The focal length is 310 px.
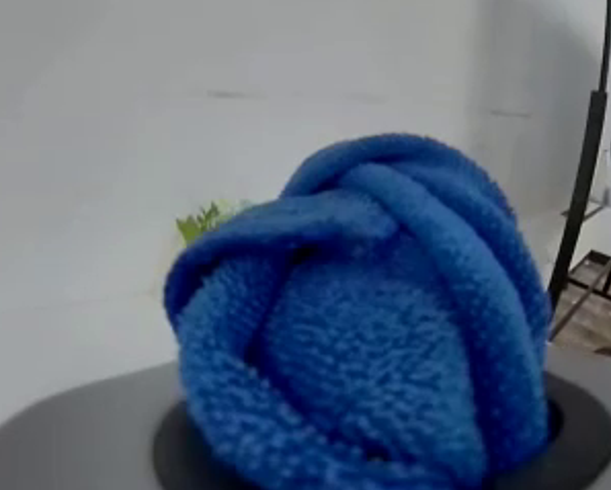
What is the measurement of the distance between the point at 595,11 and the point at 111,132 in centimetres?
186.3

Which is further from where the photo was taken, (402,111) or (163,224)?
(402,111)

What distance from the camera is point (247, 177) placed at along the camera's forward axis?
0.513m

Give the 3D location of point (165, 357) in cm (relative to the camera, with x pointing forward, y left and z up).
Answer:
(40.4, 18.5, -15.0)

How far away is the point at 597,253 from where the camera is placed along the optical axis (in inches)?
72.99

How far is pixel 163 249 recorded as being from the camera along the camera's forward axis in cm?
50.7

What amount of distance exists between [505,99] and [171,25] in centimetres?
86.0

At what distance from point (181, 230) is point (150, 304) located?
6.43 inches

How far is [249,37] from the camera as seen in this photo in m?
0.412

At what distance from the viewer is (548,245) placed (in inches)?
48.46

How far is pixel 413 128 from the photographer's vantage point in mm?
611

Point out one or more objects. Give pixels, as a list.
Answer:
- bunched blue terry cloth (368, 355)

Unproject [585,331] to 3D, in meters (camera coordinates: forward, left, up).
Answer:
(1.277, -1.469, -0.556)

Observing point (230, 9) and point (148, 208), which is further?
point (148, 208)

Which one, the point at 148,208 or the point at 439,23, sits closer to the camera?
the point at 148,208

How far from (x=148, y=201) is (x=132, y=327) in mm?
186

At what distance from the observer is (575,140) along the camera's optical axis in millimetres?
1016

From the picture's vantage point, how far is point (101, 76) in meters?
0.362
